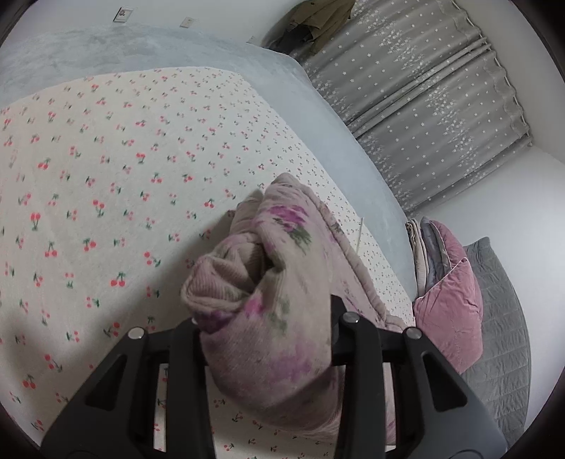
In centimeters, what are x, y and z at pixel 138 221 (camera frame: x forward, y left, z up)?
(17.0, 12.3, 0.1)

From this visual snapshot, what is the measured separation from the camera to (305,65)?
187.1cm

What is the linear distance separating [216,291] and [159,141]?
231mm

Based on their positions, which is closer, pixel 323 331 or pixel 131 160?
pixel 323 331

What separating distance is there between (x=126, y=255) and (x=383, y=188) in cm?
125.5

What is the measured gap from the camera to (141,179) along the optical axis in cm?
18.9

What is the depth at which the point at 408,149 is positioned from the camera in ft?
6.416

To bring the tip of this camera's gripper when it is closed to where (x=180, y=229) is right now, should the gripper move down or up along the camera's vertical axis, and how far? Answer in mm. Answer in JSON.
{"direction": "up", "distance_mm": 29}

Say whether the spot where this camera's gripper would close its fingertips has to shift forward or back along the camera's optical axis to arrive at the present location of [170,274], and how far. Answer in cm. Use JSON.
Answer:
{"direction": "forward", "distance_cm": 4.5}

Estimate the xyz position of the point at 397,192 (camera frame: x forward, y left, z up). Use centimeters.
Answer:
(224.5, -146.5, 35.5)

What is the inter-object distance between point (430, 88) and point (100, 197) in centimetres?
260.2

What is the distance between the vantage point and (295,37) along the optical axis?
1.548 m

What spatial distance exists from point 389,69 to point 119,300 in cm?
252.1

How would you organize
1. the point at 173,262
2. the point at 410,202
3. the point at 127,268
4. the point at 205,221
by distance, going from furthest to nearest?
the point at 410,202, the point at 205,221, the point at 173,262, the point at 127,268

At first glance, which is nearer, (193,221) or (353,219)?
(193,221)

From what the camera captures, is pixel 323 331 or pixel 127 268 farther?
pixel 127 268

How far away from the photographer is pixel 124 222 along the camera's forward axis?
15.9cm

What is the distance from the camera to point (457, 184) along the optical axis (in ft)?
6.068

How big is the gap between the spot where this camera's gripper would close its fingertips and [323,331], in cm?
6.6

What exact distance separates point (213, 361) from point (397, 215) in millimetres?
1282

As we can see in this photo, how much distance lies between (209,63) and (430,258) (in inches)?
53.52

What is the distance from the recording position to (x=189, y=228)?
21.1cm

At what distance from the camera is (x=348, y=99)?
192.6 centimetres

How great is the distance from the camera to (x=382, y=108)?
1811 millimetres

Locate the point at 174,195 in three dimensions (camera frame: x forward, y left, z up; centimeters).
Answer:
(21.3, 10.6, 2.9)

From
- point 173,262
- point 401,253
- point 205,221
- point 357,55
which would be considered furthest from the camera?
point 357,55

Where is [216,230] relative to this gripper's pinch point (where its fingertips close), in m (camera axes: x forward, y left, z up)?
(0.106, 0.063, 0.027)
